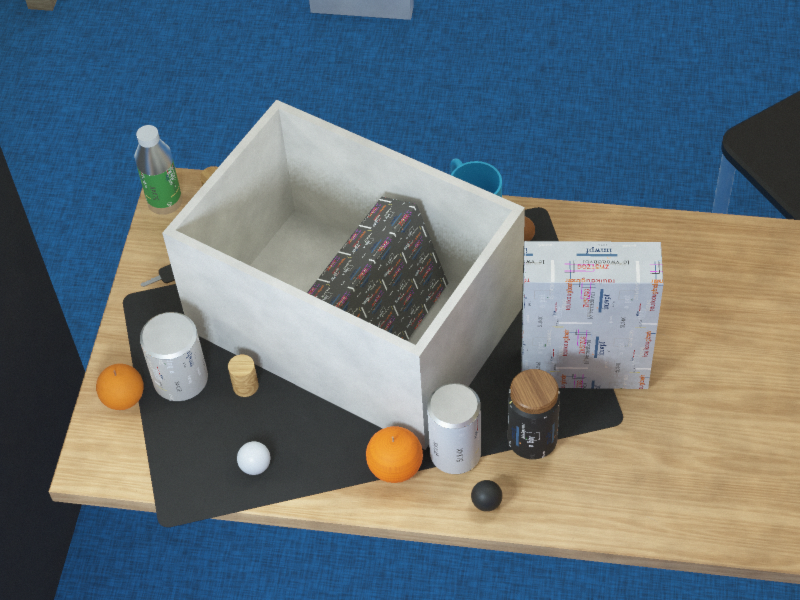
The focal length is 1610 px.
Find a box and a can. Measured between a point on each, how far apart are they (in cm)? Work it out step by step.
Box: pixel (591, 311), depth: about 199.4 cm
Can: pixel (454, 428), depth: about 197.5 cm
Offset in the image plane: about 22.2 cm
Depth offset = 199.4 - 197.5 = 1.9 cm
Total distance = sqrt(offset in the image plane^2 + depth offset^2) = sqrt(22.2^2 + 1.9^2) = 22.3 cm
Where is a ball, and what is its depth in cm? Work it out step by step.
Location: (253, 458)
Edges: (237, 458), (269, 458)
Span in pixels = 269 - 237 = 32 px
Physical span: about 4.1 cm
Depth = focal length * physical span / span in pixels = 1610 * 4.1 / 32 = 206.3 cm
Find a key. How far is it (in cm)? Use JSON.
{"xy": [162, 276], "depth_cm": 227.8}
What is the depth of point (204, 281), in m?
2.082
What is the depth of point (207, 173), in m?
2.331
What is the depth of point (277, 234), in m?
2.310
